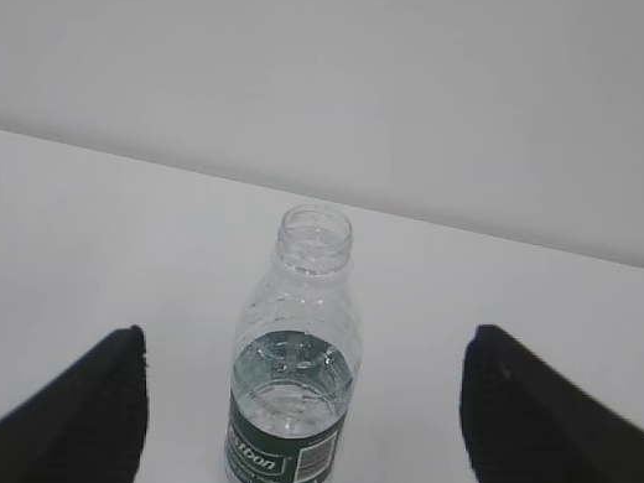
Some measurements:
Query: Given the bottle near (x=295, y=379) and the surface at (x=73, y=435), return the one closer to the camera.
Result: surface at (x=73, y=435)
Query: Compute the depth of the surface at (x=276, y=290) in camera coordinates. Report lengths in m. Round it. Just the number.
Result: 0.25
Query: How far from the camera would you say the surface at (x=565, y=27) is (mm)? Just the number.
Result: 459
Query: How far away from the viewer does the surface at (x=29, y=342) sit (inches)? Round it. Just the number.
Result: 16
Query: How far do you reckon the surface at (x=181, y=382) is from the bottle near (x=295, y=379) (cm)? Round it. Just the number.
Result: 15
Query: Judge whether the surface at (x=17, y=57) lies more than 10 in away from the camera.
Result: yep
